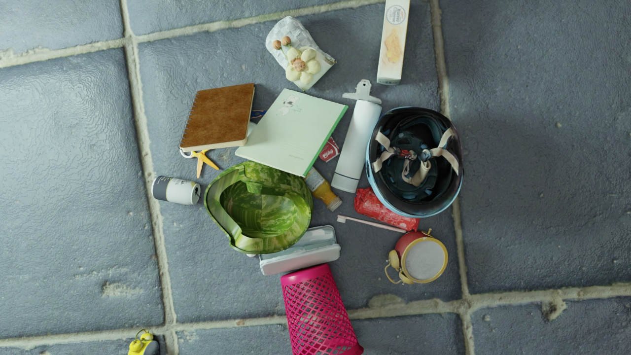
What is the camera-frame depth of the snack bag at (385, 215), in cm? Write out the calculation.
Opposite edges: (354, 197), (419, 222)
Physical size across the view ≈ 17.2 cm
Apparent size = √((419 − 354)² + (222 − 197)²) = 70 px
Focal length ≈ 450 px
Distance from the camera = focal length × physical size / apparent size = 450 × 17.2 / 70 = 110.6 cm
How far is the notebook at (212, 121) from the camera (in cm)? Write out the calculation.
Opposite edges: (180, 148), (253, 83)
Physical size across the view ≈ 24.0 cm
Apparent size = √((253 − 180)² + (148 − 83)²) = 98 px
Distance from the camera = focal length × physical size / apparent size = 450 × 24.0 / 98 = 110.2 cm
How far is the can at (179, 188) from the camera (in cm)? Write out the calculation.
Opposite edges: (151, 186), (200, 195)
Physical size across the view ≈ 13.1 cm
Apparent size = √((200 − 151)² + (195 − 186)²) = 50 px
Distance from the camera = focal length × physical size / apparent size = 450 × 13.1 / 50 = 117.9 cm
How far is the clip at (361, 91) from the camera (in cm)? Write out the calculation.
Opposite edges: (342, 95), (381, 102)
Physical size across the view ≈ 10.1 cm
Apparent size = √((381 − 342)² + (102 − 95)²) = 40 px
Distance from the camera = focal length × physical size / apparent size = 450 × 10.1 / 40 = 113.6 cm
